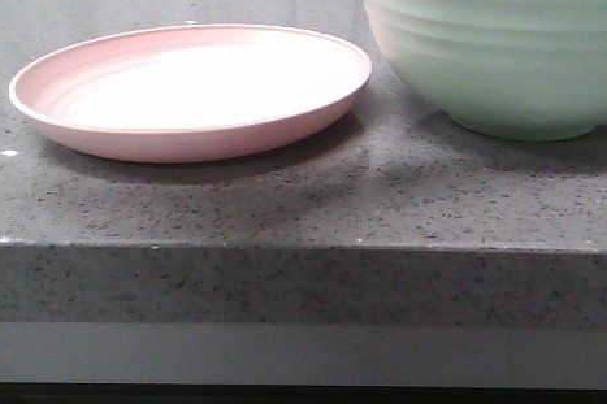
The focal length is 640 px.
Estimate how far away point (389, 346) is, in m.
0.294
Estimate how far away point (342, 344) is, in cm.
29.4
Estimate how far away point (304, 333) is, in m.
0.292
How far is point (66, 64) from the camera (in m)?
0.398
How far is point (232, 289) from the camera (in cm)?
26.0
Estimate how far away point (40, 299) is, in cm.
26.4
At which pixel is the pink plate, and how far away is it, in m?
(105, 95), 0.400 m
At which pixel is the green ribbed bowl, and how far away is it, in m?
(515, 30), 0.267 m
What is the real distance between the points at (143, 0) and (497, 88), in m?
0.704
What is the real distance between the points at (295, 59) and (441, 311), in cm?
24.1
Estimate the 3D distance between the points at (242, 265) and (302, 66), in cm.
21.3
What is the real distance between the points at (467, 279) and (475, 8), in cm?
11.3
